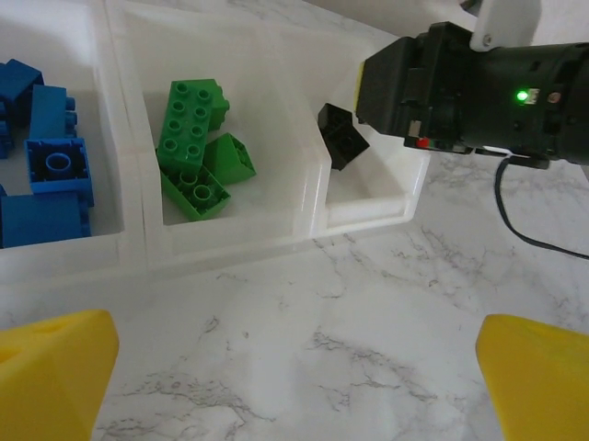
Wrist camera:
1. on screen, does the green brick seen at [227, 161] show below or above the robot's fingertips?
above
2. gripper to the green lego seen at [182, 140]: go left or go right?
left
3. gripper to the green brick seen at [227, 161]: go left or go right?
left
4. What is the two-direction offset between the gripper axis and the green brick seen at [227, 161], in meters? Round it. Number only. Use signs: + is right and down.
-0.06, 0.03
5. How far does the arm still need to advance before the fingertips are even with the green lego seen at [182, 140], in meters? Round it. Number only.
0.18
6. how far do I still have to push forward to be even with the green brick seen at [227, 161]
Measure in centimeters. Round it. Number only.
20
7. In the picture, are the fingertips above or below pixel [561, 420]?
above
